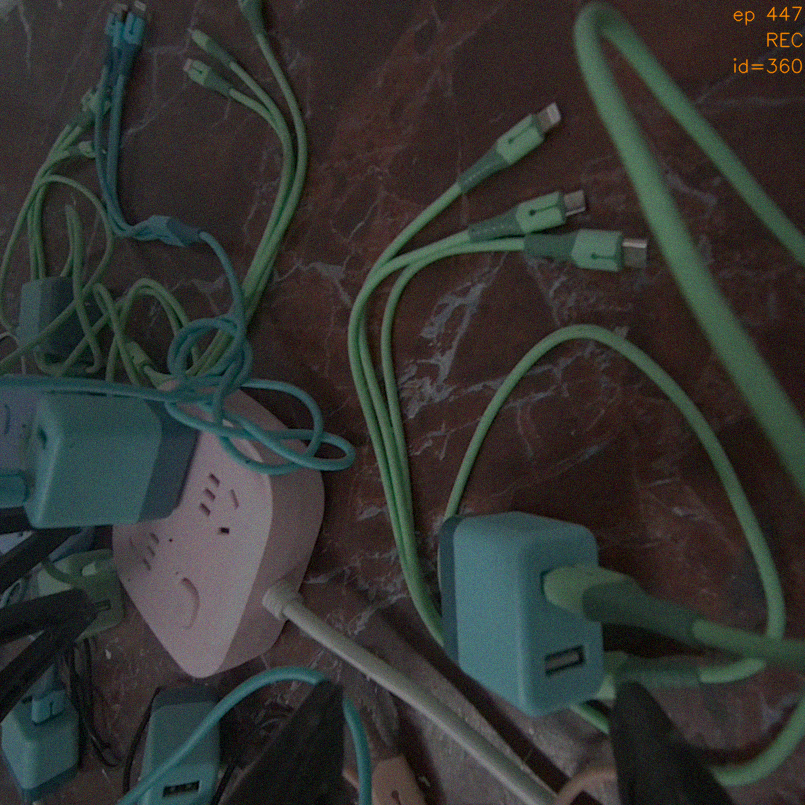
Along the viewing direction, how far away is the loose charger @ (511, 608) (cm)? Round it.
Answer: 12
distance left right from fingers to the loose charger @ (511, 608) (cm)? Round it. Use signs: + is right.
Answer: 1
